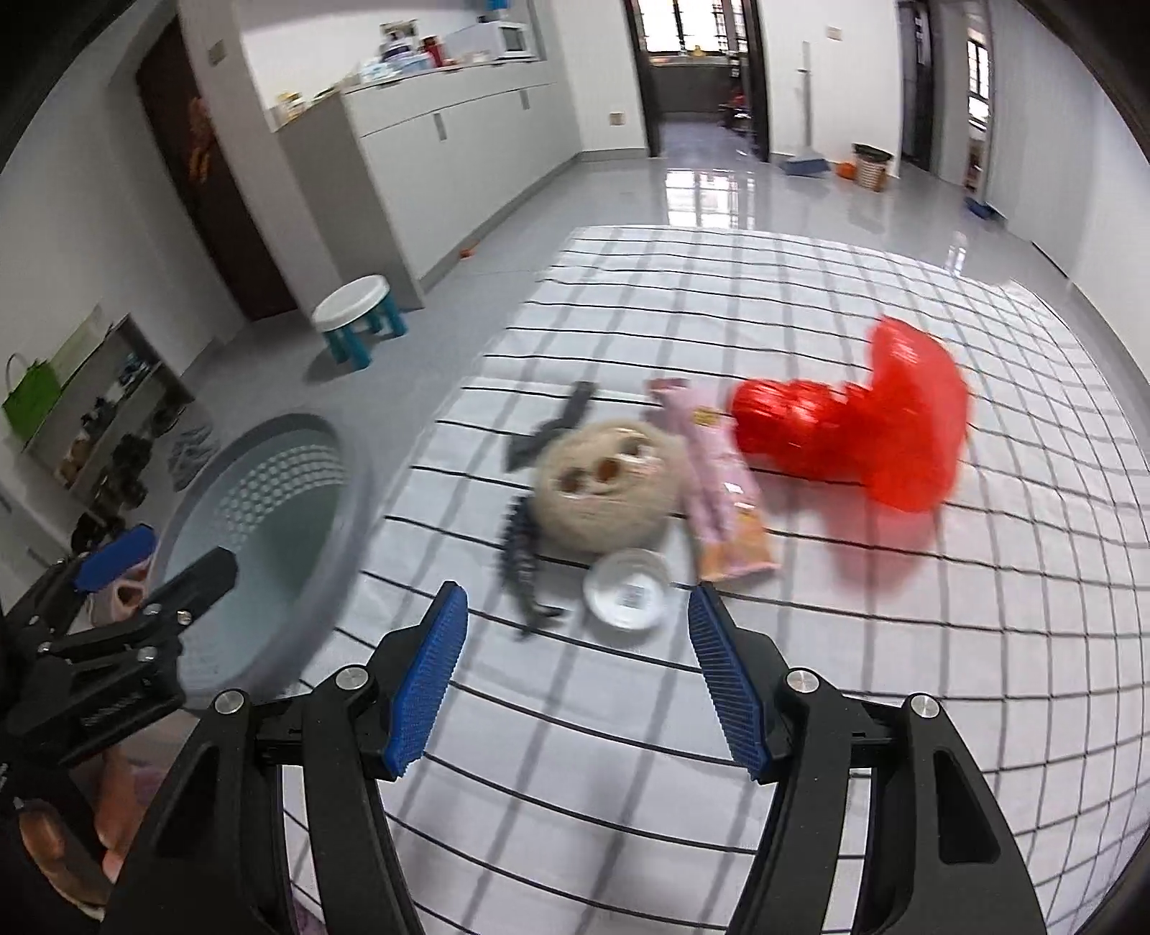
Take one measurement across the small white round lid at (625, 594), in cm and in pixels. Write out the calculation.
Physical span ≈ 4.3 cm
Edge pixels: (585, 605), (671, 582)
Apparent span = √((671 − 585)² + (605 − 582)²) = 89 px
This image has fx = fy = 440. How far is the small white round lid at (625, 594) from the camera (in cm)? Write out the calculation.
Depth = focal length × physical span / apparent span = 440 × 4.3 / 89 = 21.3 cm
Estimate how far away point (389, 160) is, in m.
0.997
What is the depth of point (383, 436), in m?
1.007
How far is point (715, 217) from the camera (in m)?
1.544
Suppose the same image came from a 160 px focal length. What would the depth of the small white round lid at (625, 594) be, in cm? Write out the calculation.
Depth = focal length × physical span / apparent span = 160 × 4.3 / 89 = 7.7 cm
